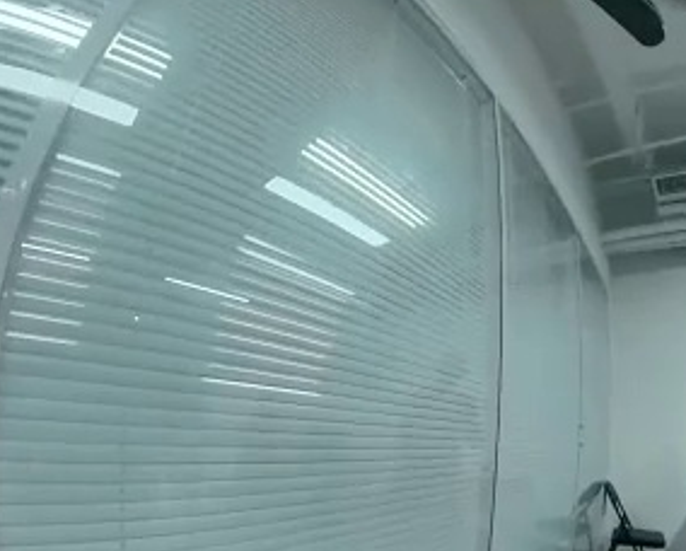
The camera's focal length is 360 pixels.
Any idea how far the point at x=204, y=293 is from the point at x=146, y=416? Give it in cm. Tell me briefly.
Just about 19 cm.
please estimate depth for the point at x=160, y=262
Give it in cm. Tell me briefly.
49 cm, roughly.
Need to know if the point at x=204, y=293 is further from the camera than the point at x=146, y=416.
Yes
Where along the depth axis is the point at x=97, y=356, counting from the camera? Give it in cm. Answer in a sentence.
The depth is 41 cm.
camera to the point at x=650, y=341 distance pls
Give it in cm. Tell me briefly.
Roughly 264 cm.
